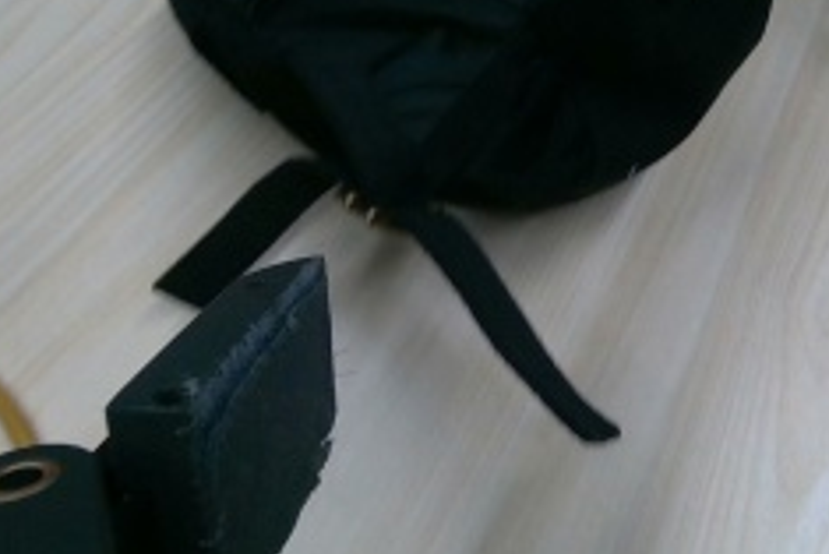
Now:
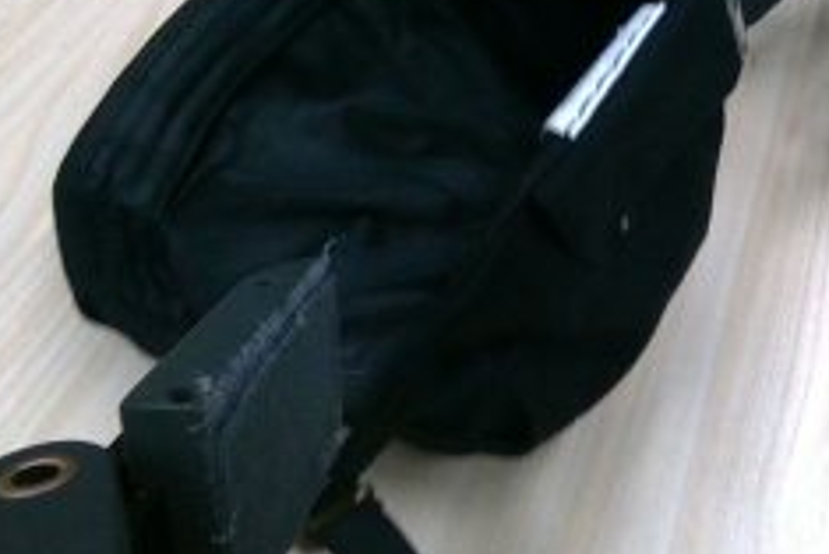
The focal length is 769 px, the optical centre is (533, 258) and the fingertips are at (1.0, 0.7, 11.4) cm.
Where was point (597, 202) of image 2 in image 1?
out of view
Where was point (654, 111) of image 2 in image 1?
out of view
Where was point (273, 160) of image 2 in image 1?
out of view
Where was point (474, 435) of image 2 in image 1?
[541, 176]
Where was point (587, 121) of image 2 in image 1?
out of view
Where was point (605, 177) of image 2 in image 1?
out of view
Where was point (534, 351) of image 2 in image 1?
[608, 79]
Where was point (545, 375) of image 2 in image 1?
[612, 117]
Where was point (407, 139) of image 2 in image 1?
out of view
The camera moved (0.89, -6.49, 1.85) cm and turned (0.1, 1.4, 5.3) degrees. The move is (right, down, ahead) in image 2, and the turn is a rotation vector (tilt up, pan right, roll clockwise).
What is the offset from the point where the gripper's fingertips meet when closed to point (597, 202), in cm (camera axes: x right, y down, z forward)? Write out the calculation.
Same point in image 1: out of view, so can't triangulate
Estimated depth ≈ 15.4 cm
Right of the camera = (x − centre x) × depth / focal length = (597 − 533) × 15.4 / 769 = 1.3 cm
Down from the camera = (y − centre y) × depth / focal length = (202 − 258) × 15.4 / 769 = -1.1 cm
Offset = (right, down, depth) − fingertips = (1.3, -1.1, 15.4) − (1.0, 0.7, 11.4) = (0.3, -1.8, 4.0) cm
Between the fingers? no
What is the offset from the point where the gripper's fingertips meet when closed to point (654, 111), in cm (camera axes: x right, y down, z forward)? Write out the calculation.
Same point in image 1: out of view, so can't triangulate
Estimated depth ≈ 16.0 cm
Right of the camera = (x − centre x) × depth / focal length = (654 − 533) × 16.0 / 769 = 2.5 cm
Down from the camera = (y − centre y) × depth / focal length = (111 − 258) × 16.0 / 769 = -3.1 cm
Offset = (right, down, depth) − fingertips = (2.5, -3.1, 16.0) − (1.0, 0.7, 11.4) = (1.5, -3.8, 4.6) cm
Between the fingers? no
